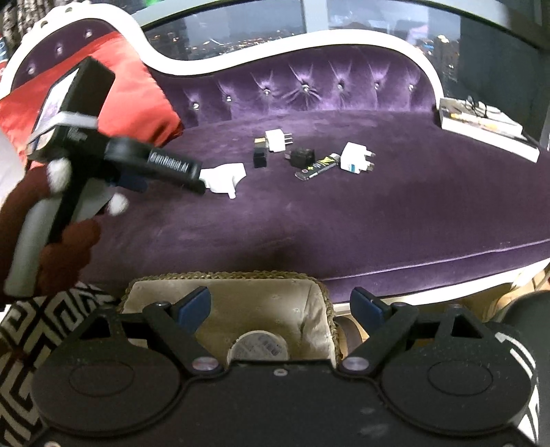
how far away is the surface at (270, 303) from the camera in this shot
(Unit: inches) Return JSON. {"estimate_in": 10.3}
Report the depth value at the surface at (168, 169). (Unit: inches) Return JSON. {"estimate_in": 6.4}
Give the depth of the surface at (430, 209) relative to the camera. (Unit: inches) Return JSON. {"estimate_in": 11.7}
